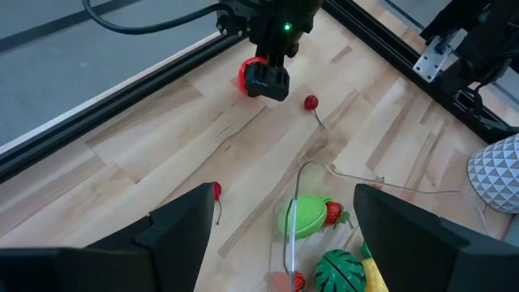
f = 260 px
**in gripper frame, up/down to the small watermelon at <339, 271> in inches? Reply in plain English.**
You need 7 inches down.

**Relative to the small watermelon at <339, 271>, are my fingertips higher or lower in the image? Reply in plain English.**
The fingertips are higher in the image.

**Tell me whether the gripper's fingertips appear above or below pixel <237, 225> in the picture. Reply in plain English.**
In the picture, the gripper's fingertips are above pixel <237, 225>.

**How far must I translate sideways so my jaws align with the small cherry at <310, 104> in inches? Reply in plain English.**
Best guess: 3 inches to the right.

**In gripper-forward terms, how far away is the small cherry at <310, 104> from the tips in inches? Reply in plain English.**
Estimated 14 inches.

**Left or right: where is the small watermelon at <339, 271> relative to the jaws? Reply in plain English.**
Looks like right.

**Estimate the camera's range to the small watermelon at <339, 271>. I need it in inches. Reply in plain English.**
That's 12 inches.

